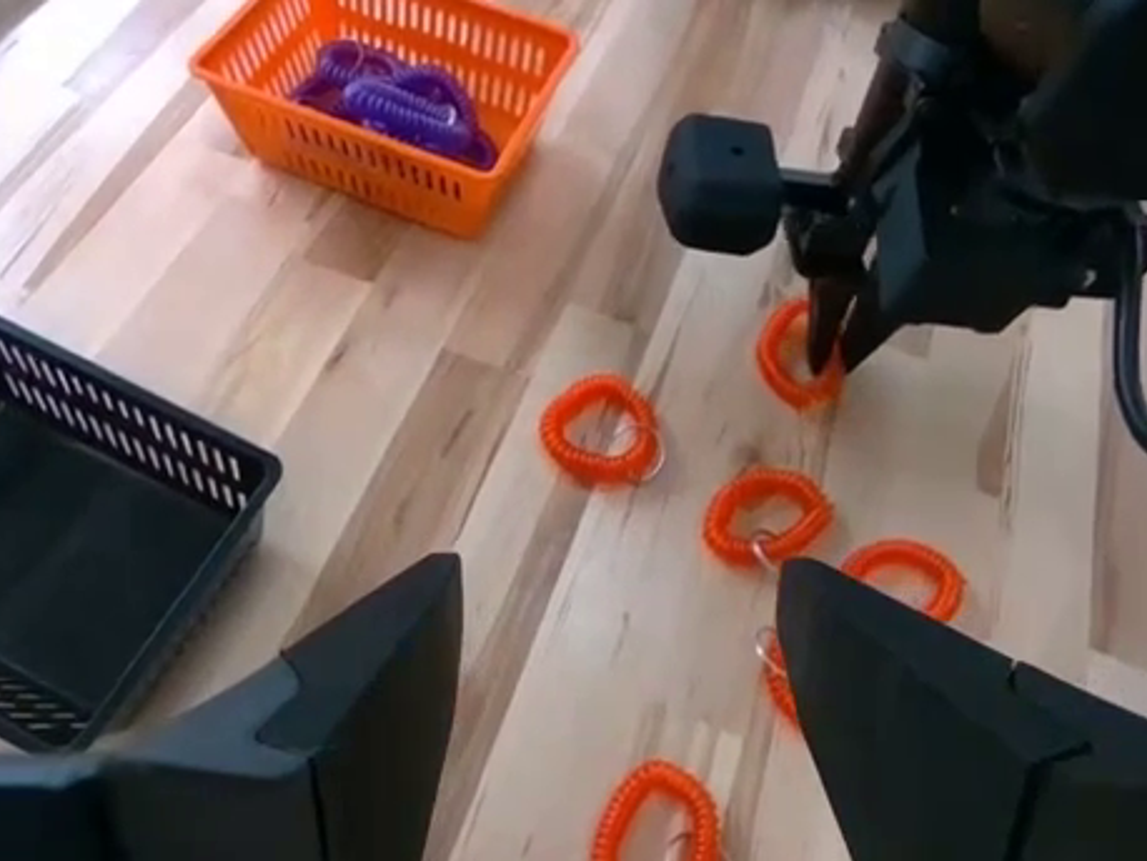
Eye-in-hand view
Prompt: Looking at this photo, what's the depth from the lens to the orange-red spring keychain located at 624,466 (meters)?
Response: 0.35 m

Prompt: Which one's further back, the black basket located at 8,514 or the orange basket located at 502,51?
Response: the orange basket

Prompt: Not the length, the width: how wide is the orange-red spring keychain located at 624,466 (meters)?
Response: 0.05 m

